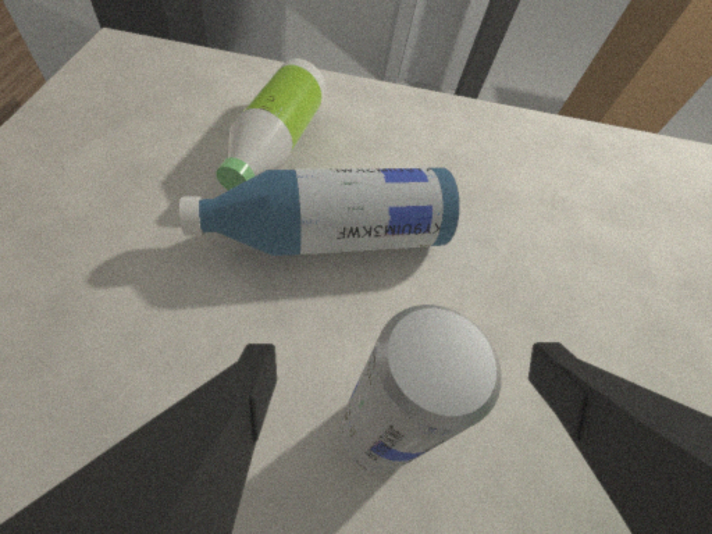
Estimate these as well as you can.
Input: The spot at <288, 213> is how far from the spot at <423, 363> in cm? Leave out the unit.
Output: 17.0
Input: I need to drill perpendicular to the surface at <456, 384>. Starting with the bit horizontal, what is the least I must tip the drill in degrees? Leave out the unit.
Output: 90
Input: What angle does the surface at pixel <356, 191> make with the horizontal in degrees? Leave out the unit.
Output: 17
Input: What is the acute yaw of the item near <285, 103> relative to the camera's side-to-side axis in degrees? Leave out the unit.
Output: 74
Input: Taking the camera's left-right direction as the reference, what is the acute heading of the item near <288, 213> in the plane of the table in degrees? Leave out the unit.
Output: 11
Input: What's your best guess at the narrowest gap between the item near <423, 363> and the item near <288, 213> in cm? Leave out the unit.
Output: 10.9
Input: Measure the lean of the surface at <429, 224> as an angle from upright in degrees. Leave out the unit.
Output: 24
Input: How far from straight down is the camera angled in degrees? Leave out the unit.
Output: 36
